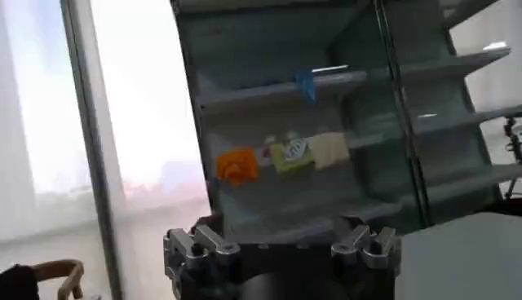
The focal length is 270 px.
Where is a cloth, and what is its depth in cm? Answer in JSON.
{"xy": [327, 143], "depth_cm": 130.7}
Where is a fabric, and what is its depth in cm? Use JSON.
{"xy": [285, 165], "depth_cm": 124.7}
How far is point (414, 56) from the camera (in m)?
1.548
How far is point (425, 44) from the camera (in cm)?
158.6
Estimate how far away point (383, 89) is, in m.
1.334
